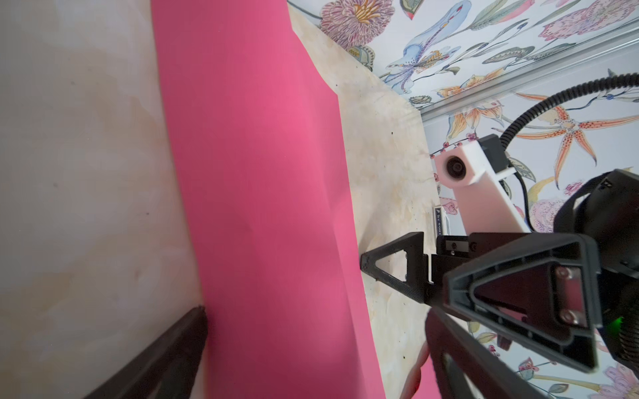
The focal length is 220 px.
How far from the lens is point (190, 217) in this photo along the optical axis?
0.102 m

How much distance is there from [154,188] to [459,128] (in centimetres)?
71.3

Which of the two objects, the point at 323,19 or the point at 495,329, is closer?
the point at 495,329

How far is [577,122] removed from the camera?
1.591ft

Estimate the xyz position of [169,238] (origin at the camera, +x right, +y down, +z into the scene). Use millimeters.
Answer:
(-62, 17, 94)

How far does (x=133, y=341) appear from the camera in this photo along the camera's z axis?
8.0 cm

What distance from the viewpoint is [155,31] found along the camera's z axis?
0.341 ft

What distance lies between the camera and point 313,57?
0.214m

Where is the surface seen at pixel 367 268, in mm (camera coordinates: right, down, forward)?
(48, 65, 210)

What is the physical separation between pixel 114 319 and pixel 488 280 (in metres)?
0.169

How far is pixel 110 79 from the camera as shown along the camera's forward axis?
8.8cm

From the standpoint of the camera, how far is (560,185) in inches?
20.07

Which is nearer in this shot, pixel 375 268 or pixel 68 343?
pixel 68 343

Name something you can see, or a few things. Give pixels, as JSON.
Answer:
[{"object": "pink sheet", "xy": [259, 190]}]

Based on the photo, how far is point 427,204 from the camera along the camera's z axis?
1.542 feet

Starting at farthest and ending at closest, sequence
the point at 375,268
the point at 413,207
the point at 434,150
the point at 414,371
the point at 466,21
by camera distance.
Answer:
1. the point at 434,150
2. the point at 413,207
3. the point at 466,21
4. the point at 414,371
5. the point at 375,268

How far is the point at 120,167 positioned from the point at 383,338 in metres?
0.243

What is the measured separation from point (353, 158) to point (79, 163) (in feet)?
0.673
